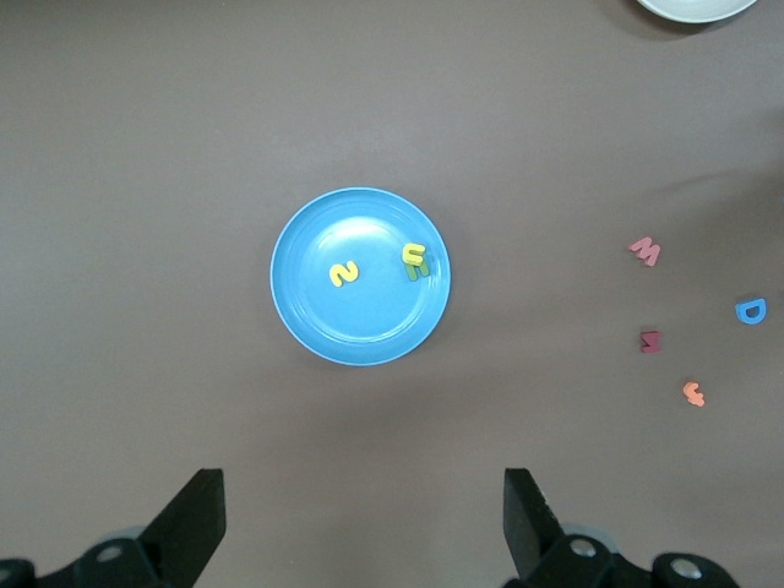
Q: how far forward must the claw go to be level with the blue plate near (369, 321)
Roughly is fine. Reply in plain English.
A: Along the gripper's pointing direction, the blue plate near (369, 321) lies ahead of the fingertips by 38 cm.
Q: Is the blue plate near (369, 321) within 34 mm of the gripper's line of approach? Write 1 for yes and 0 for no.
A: 1
